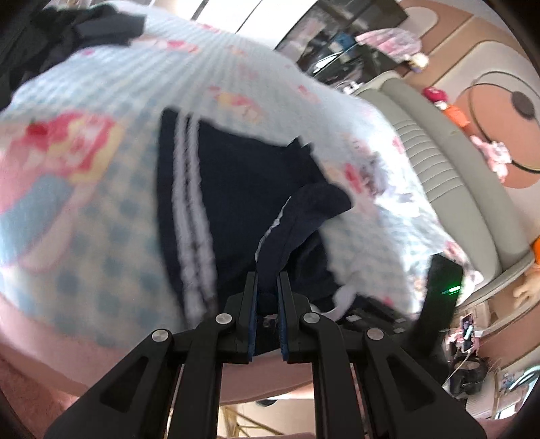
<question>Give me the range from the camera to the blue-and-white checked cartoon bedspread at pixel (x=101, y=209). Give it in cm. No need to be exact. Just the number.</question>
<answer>12</answer>
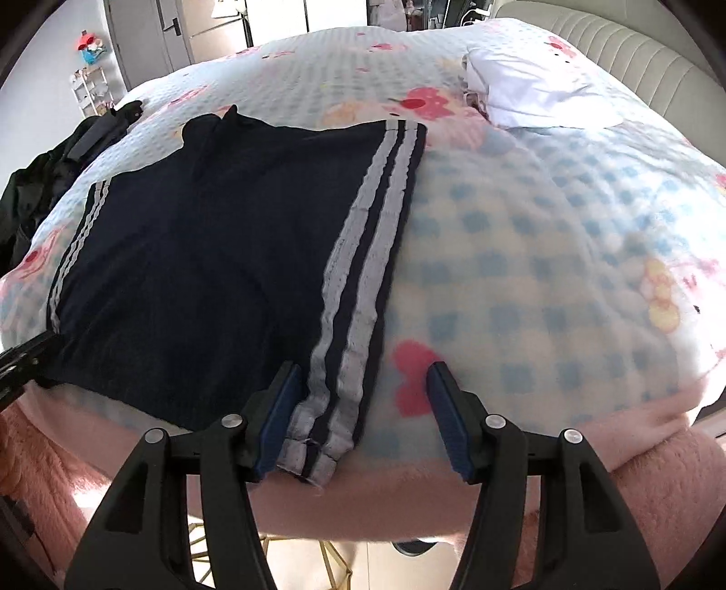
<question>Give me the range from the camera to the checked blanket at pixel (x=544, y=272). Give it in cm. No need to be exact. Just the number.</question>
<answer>13</answer>
